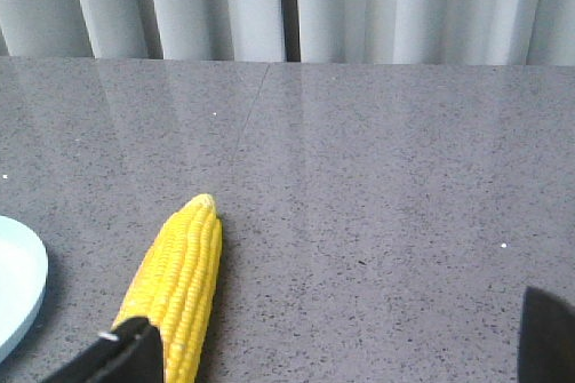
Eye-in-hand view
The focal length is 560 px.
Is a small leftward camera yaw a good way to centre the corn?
Yes.
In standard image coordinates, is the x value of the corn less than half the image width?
Yes.
